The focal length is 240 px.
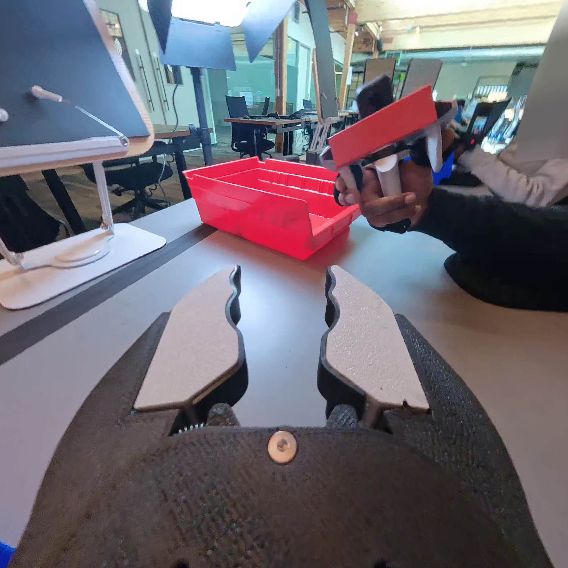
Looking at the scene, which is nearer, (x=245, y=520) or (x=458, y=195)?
(x=245, y=520)

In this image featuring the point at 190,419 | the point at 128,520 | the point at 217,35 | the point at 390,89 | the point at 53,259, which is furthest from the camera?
the point at 217,35

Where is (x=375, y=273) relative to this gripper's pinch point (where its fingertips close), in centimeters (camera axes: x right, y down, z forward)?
(14.2, -0.7, 22.6)

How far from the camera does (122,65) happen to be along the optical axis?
363 millimetres

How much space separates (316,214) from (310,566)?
1.827 ft

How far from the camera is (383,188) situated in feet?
1.004

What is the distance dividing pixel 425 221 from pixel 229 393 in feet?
1.178

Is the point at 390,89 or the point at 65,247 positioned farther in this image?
the point at 65,247

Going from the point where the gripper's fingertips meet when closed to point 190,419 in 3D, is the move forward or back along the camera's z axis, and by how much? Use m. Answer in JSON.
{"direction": "back", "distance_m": 0.081}

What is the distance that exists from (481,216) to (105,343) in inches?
18.89

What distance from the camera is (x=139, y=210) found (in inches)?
82.61

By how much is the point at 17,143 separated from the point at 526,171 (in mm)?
1233

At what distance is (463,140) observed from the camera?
83.6cm

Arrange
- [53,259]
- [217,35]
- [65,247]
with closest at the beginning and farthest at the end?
[53,259], [65,247], [217,35]

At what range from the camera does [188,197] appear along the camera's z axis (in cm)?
239.6

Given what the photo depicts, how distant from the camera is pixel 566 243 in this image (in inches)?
11.54

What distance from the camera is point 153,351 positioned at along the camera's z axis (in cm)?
7.5

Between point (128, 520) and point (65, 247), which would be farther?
point (65, 247)

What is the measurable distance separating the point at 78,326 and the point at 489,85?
278.25 inches

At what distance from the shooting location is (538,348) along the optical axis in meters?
0.257

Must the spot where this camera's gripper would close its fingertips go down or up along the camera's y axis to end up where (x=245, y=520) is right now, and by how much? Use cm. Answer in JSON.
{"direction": "down", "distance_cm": 4.9}

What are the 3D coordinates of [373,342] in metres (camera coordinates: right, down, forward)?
(0.030, 0.019, 0.080)

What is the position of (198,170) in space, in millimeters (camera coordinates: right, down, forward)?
(-170, -226, 473)

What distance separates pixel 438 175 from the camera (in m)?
0.753

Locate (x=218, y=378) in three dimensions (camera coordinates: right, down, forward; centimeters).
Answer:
(-1.9, 2.7, 6.8)

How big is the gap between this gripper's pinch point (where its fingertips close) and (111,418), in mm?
104

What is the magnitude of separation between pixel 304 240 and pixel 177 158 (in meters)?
2.344
